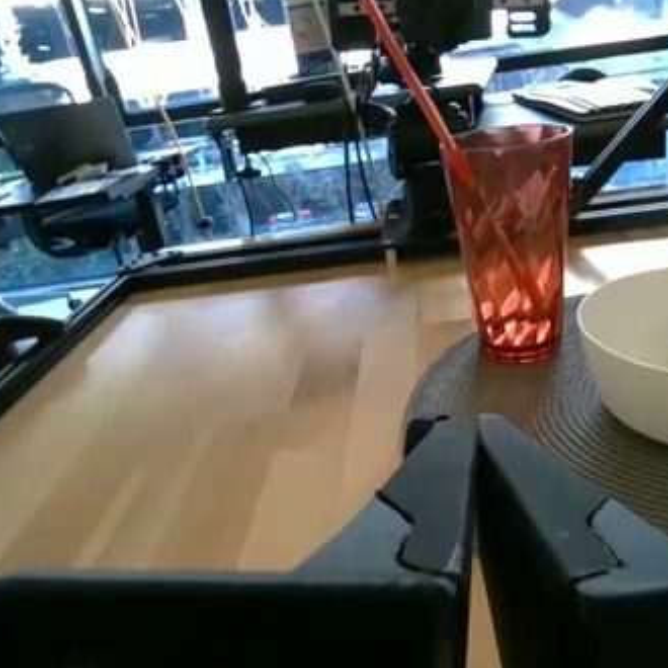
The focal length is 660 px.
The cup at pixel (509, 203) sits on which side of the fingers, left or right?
Right
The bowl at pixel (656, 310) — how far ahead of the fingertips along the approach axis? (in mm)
307 millimeters
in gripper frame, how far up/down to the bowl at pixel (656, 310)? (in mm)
Down by 78 millimeters
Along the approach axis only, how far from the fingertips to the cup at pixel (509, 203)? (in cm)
33.5 centimeters
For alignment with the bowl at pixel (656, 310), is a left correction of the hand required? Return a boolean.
False
